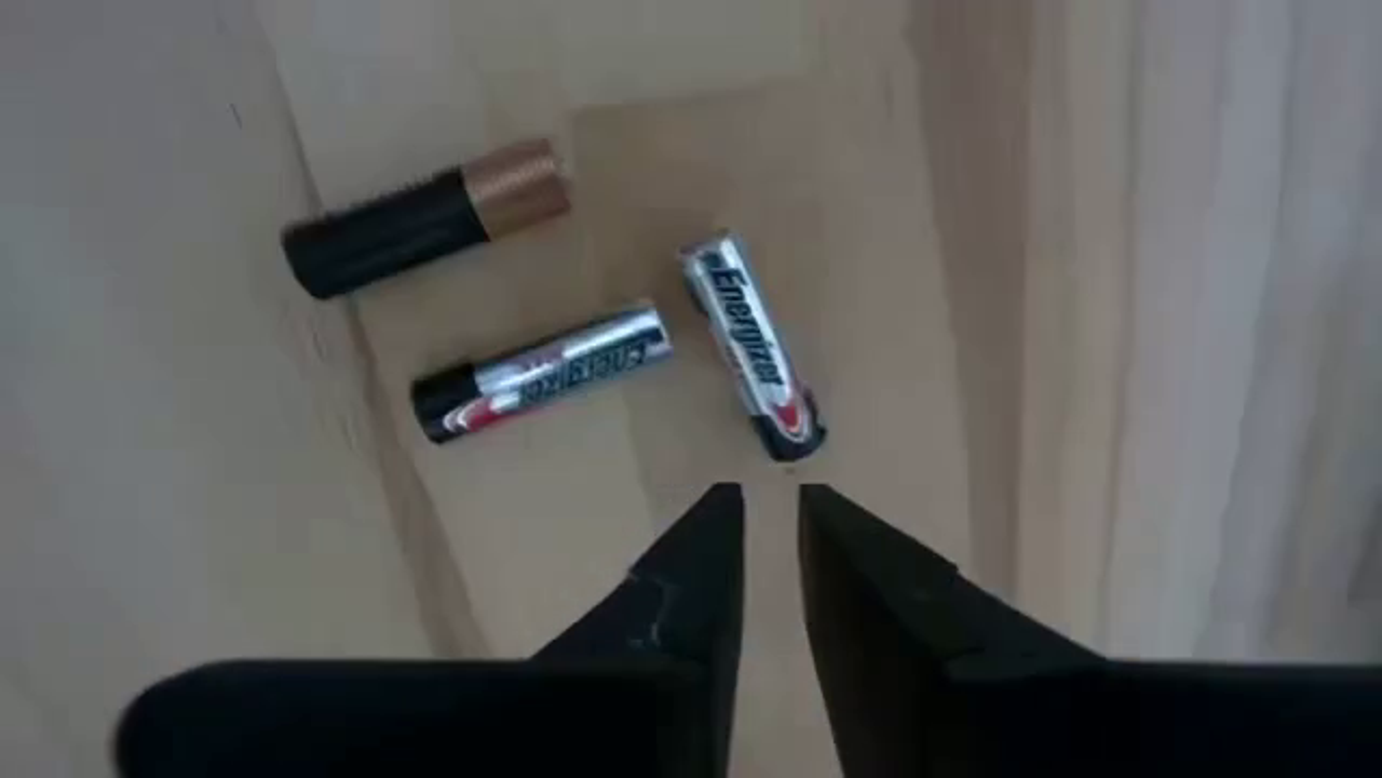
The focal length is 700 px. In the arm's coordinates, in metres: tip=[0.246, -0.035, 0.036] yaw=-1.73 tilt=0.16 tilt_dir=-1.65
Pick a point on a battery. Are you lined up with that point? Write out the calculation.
Battery: at (722, 282)
Where the gripper would land: (711, 407)
Gap right in the image: about 0.000 m
Gap up in the image: about 0.028 m
Image right, in the arm's axes = (cos(yaw), sin(yaw)) = (cos(-1.73), sin(-1.73)) = (-0.159, -0.987)
Image up, in the arm's axes = (-sin(yaw), cos(yaw)) = (0.987, -0.159)
Move = gap right * image right + gap up * image up = 0.000 * (-0.159, -0.987) + 0.028 * (0.987, -0.159) = (0.028, -0.004) m
Goal = tip + move = (0.246, -0.035) + (0.028, -0.004) = (0.274, -0.039) m
Length of the move = sqrt(0.028^2 + (-0.004)^2) = 0.028 m
Lined up (within 0.02 m)? 0.028 >= 0.02, so no
